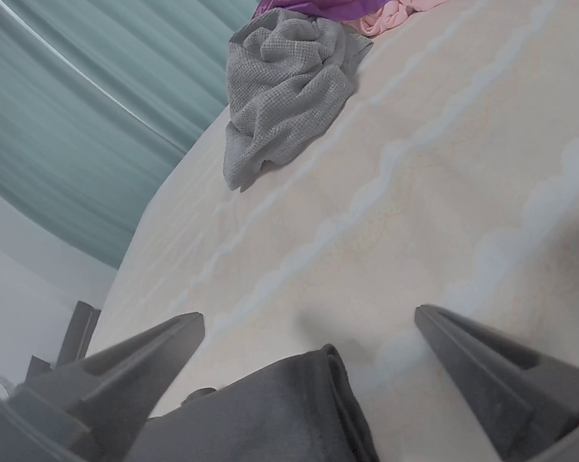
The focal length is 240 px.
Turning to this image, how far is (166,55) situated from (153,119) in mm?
413

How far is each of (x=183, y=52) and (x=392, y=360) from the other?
1.569 m

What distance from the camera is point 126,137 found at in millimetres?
1351

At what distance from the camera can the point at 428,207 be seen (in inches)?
3.84

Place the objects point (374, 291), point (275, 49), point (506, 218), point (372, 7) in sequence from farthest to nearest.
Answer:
point (372, 7), point (275, 49), point (374, 291), point (506, 218)

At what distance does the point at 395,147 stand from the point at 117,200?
2.142m

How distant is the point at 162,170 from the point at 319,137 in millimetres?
1690

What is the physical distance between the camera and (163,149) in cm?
145.6

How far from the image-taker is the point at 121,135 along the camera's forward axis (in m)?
1.339

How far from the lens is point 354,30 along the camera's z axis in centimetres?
23.1

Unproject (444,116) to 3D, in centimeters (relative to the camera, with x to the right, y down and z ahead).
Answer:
(8.9, -6.4, 11.0)

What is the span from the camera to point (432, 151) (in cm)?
10.7

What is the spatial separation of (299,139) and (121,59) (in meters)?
1.567

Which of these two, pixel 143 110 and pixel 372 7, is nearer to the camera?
pixel 372 7

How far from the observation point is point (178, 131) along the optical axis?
138.7 cm

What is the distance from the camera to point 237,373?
0.453 feet

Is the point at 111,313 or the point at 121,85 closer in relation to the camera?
the point at 111,313

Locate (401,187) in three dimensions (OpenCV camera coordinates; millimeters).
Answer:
(58, -21, 113)

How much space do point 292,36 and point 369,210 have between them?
0.590 feet

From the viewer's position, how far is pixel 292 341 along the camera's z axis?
4.77 inches

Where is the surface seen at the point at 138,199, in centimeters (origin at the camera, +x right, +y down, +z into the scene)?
(-119.9, -22.3, 170.3)

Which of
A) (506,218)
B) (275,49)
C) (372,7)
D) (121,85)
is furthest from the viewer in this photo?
(121,85)

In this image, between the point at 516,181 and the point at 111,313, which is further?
the point at 111,313
